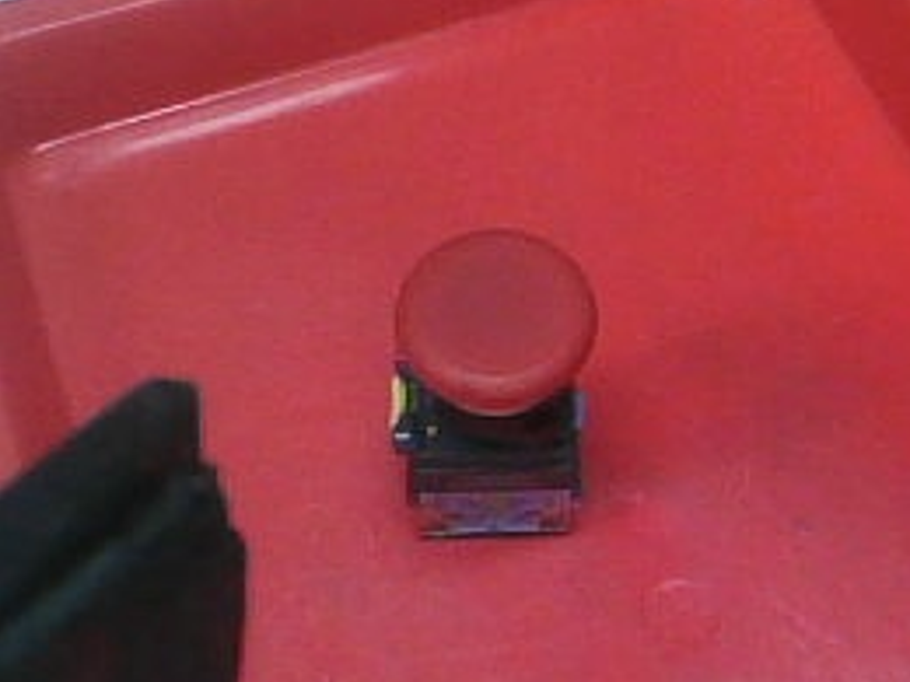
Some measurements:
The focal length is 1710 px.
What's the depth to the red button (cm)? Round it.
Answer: 32 cm
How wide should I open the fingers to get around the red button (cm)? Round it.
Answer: 4 cm
